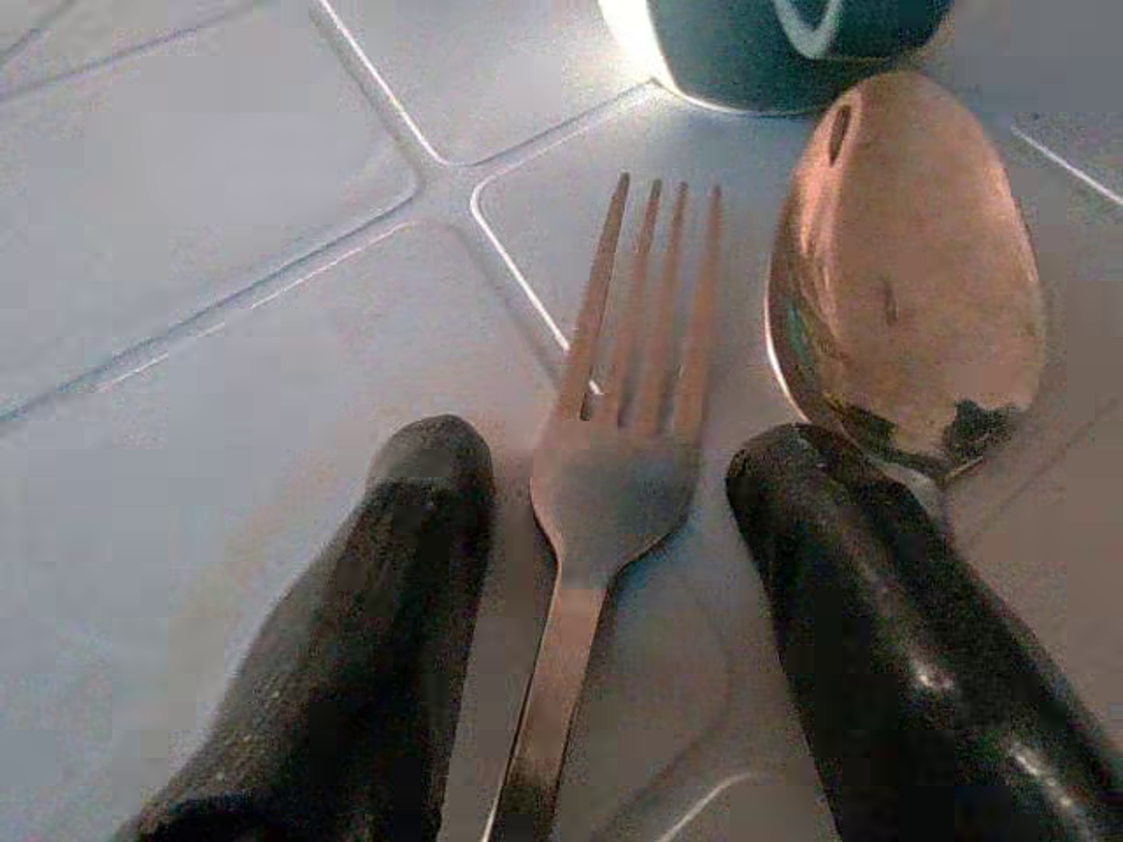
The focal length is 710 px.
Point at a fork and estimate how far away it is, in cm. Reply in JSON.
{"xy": [606, 439], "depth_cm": 10.3}
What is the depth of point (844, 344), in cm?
10.1
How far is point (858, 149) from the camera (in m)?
0.107
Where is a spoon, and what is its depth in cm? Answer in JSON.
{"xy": [906, 265], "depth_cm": 10.4}
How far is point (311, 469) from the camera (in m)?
0.106
